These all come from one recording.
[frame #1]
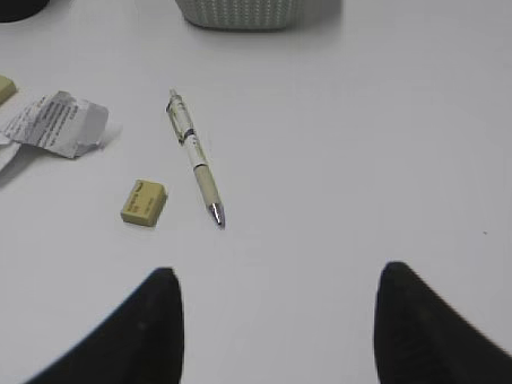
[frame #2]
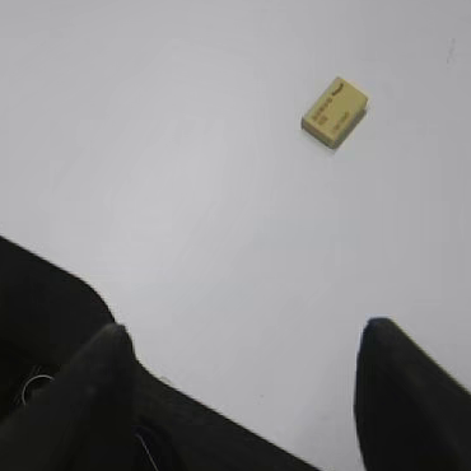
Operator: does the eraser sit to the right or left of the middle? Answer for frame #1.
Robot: left
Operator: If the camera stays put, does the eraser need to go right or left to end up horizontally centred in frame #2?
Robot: left
